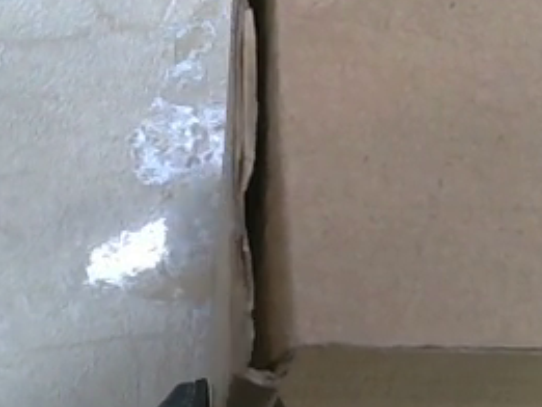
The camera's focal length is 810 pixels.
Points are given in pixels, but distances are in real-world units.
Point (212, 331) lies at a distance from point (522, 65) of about 4.2 in.
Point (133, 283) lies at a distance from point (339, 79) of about 4.1 in.
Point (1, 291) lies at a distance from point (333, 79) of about 4.4 in.
